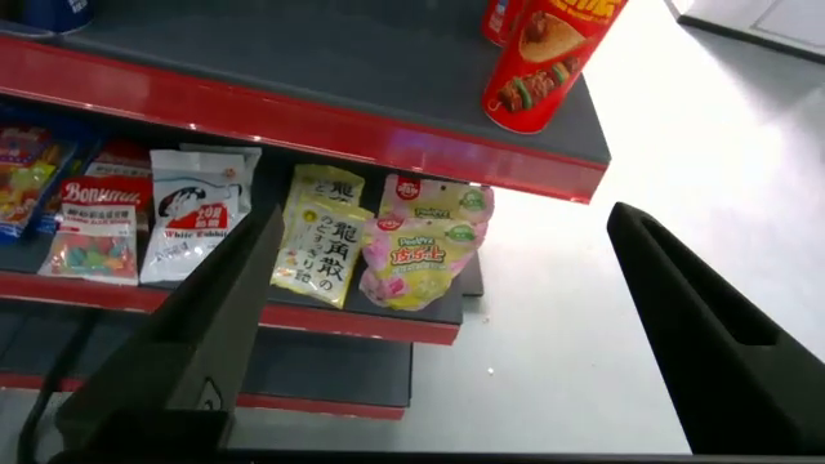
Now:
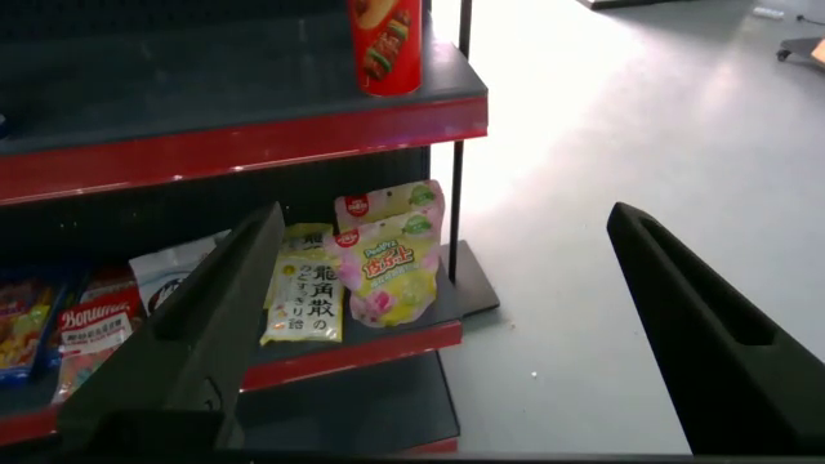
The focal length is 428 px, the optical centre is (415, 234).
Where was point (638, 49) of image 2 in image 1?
[705, 84]
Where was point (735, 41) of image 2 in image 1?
[794, 111]
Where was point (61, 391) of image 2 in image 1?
[51, 262]
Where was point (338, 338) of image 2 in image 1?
[339, 303]
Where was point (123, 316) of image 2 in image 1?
[131, 209]
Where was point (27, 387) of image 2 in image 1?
[16, 247]
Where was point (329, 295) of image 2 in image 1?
[342, 257]
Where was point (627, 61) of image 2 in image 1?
[689, 92]
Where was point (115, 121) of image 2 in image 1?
[211, 50]
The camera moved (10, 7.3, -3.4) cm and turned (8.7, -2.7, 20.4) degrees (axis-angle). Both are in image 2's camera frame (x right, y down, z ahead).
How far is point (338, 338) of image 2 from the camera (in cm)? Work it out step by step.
Match in image 1: (339, 303)
Lens distortion: small
Without the rotation = (339, 303) rotated by (-8.7, 2.7, -20.4) degrees = (398, 390)
Disparity in x = 398 - 338 = 60 px
Pixels from centre = 398 - 415 = -17 px
Depth = (focal length * move right - pixels from centre * move ahead) / disparity = (428 * 10 - (-17) * (-3.4)) / 60 = (4280 - 57.8) / 60 = 4222.2 / 60 = 70.4 cm
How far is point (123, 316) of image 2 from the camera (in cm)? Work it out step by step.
Match in image 1: (131, 209)
Lens distortion: small
Without the rotation = (131, 209) rotated by (-8.7, 2.7, -20.4) degrees = (174, 369)
Disparity in y = 369 - 316 = 53 px
Pixels from centre = 369 - 234 = 135 px
Depth = (focal length * move down - pixels from centre * move ahead) / disparity = (428 * 7.3 - 135 * (-3.4)) / 53 = (3124.4 - (-459)) / 53 = 3583.4 / 53 = 67.6 cm
